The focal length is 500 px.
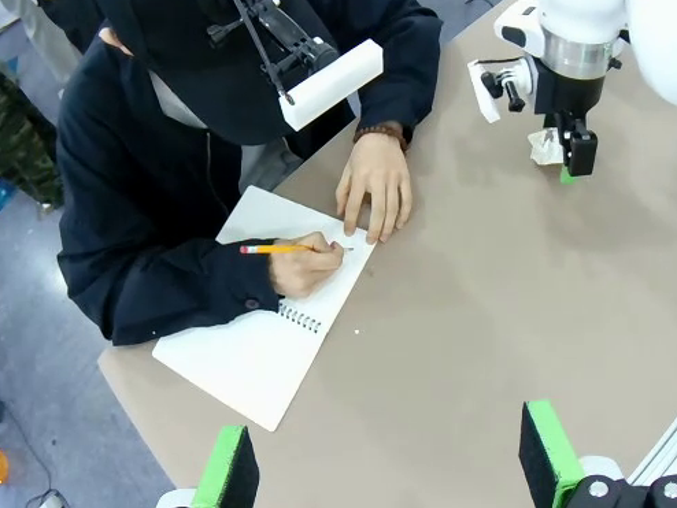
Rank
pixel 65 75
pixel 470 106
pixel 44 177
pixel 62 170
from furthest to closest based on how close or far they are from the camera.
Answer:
pixel 65 75 → pixel 44 177 → pixel 470 106 → pixel 62 170

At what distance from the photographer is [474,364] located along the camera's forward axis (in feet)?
1.812

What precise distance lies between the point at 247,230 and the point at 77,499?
1474 mm

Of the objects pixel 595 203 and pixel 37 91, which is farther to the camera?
pixel 37 91

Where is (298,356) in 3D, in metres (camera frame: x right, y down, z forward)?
(-0.050, 0.126, 0.600)

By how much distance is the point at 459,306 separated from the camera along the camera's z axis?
58.1 cm

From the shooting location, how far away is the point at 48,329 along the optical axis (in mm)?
1746

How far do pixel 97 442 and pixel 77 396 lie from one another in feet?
0.654

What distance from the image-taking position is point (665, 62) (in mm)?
301

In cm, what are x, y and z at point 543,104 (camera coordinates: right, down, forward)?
(21.7, -16.1, 48.2)

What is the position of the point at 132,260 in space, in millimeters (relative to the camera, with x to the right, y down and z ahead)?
(-274, 7, 621)

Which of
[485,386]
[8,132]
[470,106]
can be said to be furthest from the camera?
[8,132]

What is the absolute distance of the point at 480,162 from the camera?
644mm

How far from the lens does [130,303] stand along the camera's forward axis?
589 millimetres

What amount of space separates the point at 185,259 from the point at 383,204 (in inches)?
10.08

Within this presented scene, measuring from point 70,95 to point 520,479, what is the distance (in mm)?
719

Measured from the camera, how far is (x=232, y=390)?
602 mm

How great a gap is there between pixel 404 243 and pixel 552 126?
236 millimetres

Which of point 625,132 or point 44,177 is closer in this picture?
point 625,132

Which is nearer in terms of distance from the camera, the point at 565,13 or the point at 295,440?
the point at 565,13

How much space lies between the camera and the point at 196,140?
663 mm

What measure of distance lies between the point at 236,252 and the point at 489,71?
1.195ft

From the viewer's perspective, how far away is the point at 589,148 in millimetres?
481
